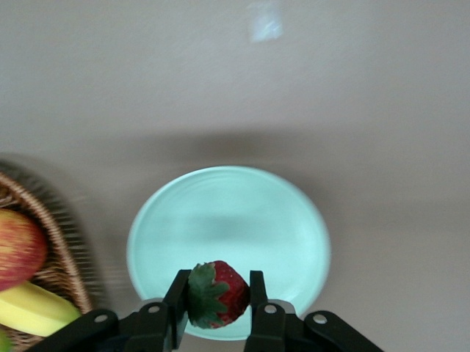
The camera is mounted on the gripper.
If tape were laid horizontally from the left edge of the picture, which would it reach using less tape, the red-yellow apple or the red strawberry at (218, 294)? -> The red-yellow apple.
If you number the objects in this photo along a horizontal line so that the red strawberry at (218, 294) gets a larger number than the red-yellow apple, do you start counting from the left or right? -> Left.
